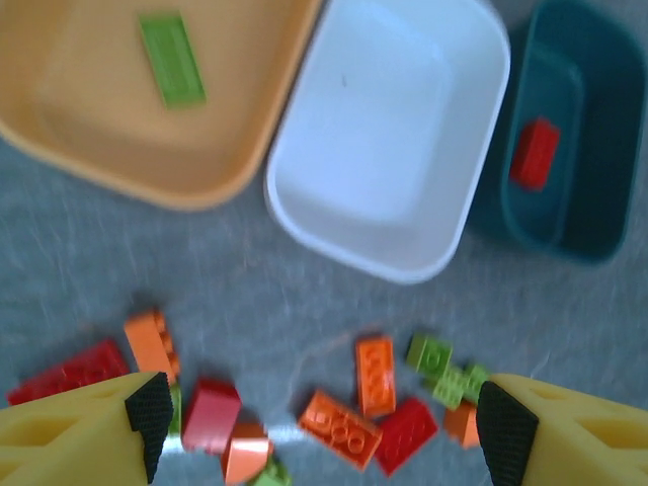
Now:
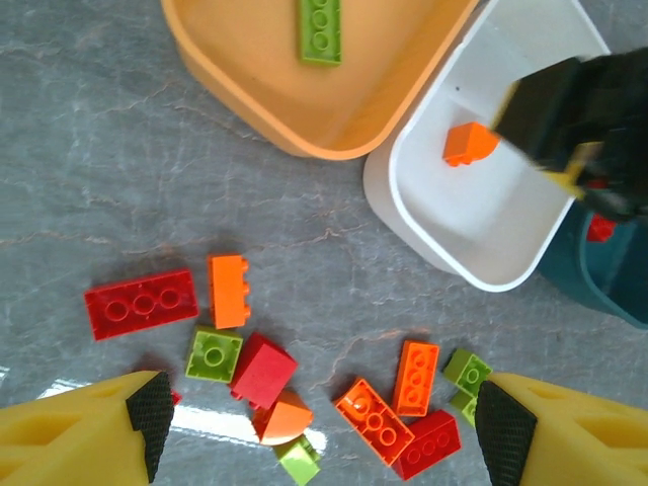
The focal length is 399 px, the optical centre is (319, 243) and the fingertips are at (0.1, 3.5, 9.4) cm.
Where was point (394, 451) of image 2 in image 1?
[365, 454]
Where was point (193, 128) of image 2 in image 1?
[78, 204]
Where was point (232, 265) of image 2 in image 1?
[145, 325]
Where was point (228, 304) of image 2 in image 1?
[151, 363]
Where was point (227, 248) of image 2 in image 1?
[146, 308]
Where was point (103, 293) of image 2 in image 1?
[32, 387]
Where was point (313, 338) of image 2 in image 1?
[260, 367]
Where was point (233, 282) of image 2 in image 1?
[150, 341]
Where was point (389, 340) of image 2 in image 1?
[340, 346]
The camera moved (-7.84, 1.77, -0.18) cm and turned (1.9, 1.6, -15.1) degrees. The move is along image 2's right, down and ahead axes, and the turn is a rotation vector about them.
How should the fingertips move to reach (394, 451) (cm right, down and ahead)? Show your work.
Same point in image 1: (365, 454)
Lens distortion: small
Without the rotation = (365, 454) rotated by (-1.9, -1.6, 15.1) degrees = (295, 474)
Shift in x = 295 - 394 = -99 px
Pixels from centre = 295 - 319 = -24 px
Depth = (focal length * move right - pixels from centre * move ahead) / shift = (399 * (-7.84) - (-24) * (-0.18)) / (-99) = (-3128.16 - 4.32) / (-99) = -3132.48 / (-99) = 31.6 cm
Right of the camera = (x - centre x) * depth / focal length = (394 - 319) * 31.6 / 399 = 5.9 cm
Down from the camera = (y - centre y) * depth / focal length = (451 - 243) * 31.6 / 399 = 16.5 cm
From the fingertips = (right, down, depth) - fingertips = (5.9, 16.5, 31.6) - (0.1, 3.5, 9.4) = (5.8, 13.0, 22.2) cm
Between the fingers? no
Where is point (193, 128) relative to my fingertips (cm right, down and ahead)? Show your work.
Same point in image 1: (78, 204)
Lens distortion: small
Without the rotation = (78, 204) rotated by (-1.9, -1.6, 15.1) degrees = (81, 153)
Shift in x = 81 - 193 = -112 px
Pixels from centre = 81 - 319 = -238 px
Depth = (focal length * move right - pixels from centre * move ahead) / shift = (399 * (-7.84) - (-238) * (-0.18)) / (-112) = (-3128.16 - 42.84) / (-112) = -3171 / (-112) = 28.3 cm
Right of the camera = (x - centre x) * depth / focal length = (193 - 319) * 28.3 / 399 = -8.9 cm
Down from the camera = (y - centre y) * depth / focal length = (128 - 243) * 28.3 / 399 = -8.2 cm
From the fingertips = (right, down, depth) - fingertips = (-8.9, -8.2, 28.3) - (0.1, 3.5, 9.4) = (-9.0, -11.7, 18.9) cm
Between the fingers? no
